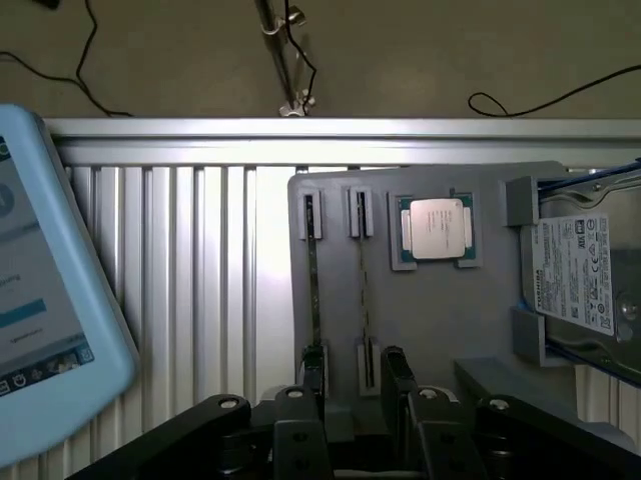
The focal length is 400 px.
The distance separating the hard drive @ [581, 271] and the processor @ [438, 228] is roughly 3.5 in.
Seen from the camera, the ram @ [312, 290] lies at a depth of 11.3 in.
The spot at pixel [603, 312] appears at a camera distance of 7.7 in.
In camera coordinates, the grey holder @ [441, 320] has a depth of 11.3 in.
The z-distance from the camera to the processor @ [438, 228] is 10.8 in.
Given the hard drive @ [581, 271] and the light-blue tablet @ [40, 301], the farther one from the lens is the light-blue tablet.
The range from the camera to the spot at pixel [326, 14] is 43.6 in.
